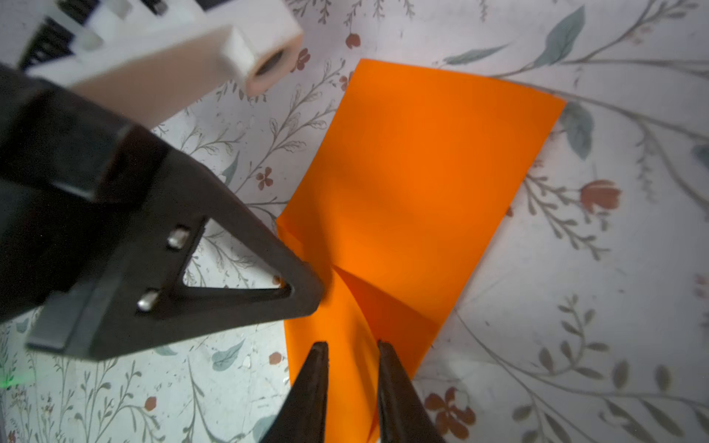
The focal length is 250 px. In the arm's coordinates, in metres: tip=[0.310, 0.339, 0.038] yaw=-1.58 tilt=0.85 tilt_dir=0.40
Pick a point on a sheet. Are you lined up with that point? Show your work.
Sheet: at (414, 172)
Where the gripper would land if lowered straight down: (365, 348)
Offset right in the image ≈ 0.027 m
Offset up in the image ≈ 0.073 m
Image right, in the arm's axes = (cos(yaw), sin(yaw)) = (cos(-1.58), sin(-1.58)) = (-0.009, -1.000)
Image up, in the arm's axes = (-sin(yaw), cos(yaw)) = (1.000, -0.009)
Move = offset right × image right + offset up × image up = 0.027 × (-0.009, -1.000) + 0.073 × (1.000, -0.009) = (0.073, -0.028) m
Goal = tip + move = (0.310, 0.339) + (0.073, -0.028) = (0.383, 0.311) m
Length of the move = √(0.073² + (-0.028)²) = 0.078 m
Lined up (within 0.02 m)? 0.078 ≥ 0.02, so no
